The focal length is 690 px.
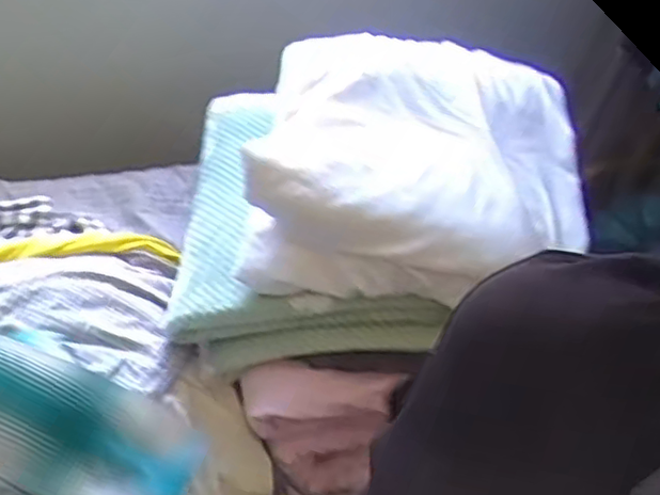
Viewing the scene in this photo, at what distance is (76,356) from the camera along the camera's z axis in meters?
0.90

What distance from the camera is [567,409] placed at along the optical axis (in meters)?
0.34

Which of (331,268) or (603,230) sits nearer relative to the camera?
(331,268)

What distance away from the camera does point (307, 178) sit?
2.697ft

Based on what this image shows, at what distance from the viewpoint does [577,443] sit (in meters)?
0.34

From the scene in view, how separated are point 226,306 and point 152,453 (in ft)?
0.68

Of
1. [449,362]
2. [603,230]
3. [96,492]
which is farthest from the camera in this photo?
[603,230]

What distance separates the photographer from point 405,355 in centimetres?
89.8

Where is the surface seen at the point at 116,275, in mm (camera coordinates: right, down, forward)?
(-301, 40, 975)

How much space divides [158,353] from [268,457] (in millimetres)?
212

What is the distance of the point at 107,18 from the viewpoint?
1398 mm

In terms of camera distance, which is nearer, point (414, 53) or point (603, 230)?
point (414, 53)

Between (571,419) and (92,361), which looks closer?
(571,419)

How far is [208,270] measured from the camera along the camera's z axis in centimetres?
95.8

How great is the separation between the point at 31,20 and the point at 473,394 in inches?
53.17

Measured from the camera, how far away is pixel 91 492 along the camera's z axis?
32.92 inches

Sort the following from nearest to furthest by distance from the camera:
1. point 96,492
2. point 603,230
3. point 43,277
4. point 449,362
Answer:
point 449,362
point 96,492
point 43,277
point 603,230

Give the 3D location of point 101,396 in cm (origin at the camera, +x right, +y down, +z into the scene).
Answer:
(-27.8, 18.2, 84.3)

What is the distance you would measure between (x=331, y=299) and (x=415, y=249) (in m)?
0.13

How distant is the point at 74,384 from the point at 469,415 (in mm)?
618

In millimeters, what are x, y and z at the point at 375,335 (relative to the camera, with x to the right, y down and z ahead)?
(59, 114, 890)

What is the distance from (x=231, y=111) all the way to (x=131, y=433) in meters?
0.50

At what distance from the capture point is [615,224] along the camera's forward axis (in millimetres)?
1294
